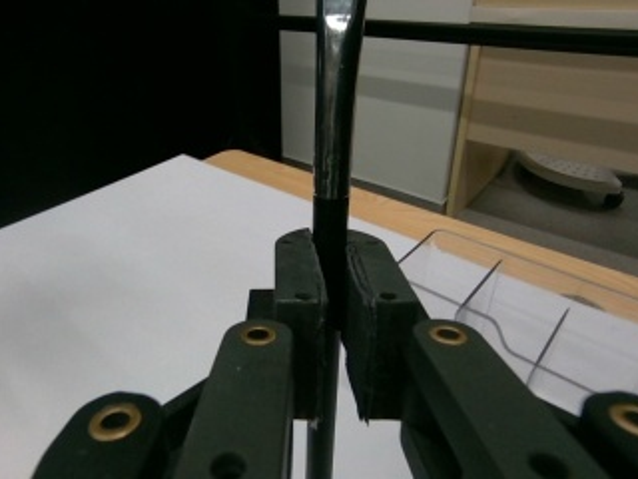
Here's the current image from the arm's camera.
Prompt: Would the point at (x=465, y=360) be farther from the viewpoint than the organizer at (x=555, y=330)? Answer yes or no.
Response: no

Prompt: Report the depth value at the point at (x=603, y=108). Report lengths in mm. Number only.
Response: 1214

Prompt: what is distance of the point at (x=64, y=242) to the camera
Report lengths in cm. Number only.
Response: 45.5

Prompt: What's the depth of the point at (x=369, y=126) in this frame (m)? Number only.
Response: 1.642

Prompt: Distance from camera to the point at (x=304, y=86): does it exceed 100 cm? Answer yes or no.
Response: yes

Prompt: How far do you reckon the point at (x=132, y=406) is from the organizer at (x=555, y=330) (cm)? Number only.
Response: 25.1

